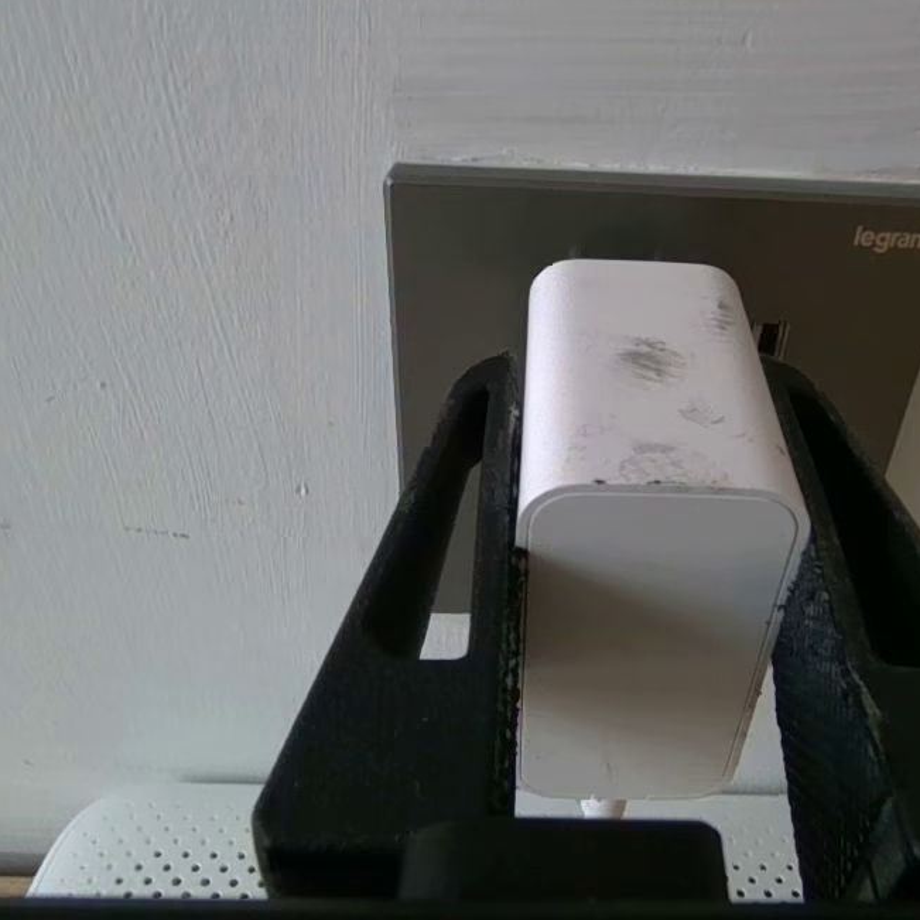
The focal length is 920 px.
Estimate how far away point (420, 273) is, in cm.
13.4
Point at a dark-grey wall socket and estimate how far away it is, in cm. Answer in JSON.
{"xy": [454, 273], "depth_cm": 13.4}
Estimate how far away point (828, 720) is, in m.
0.084
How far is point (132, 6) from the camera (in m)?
0.122
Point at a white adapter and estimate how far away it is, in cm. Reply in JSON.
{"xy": [650, 584], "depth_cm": 9.8}
